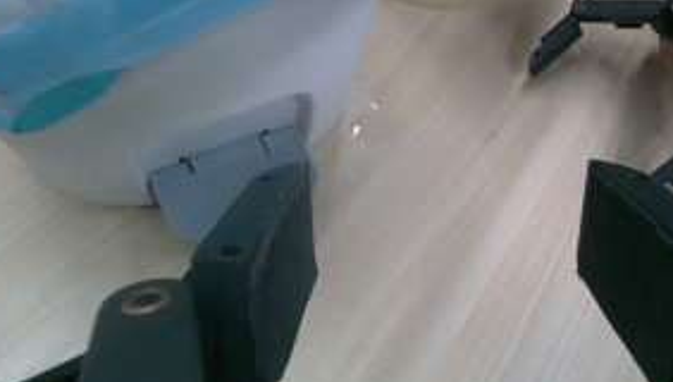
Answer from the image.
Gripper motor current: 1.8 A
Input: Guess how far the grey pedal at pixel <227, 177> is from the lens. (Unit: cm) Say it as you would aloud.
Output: Twenty-three centimetres.
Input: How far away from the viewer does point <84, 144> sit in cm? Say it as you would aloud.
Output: Nineteen centimetres.
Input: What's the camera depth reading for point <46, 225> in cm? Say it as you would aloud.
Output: Twenty-five centimetres.
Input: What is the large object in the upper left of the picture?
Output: A bin with a liner
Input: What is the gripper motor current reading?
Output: 1.8 A
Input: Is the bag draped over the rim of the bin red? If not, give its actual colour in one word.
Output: Blue
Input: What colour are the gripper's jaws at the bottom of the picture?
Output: The gripper's jaws are black.
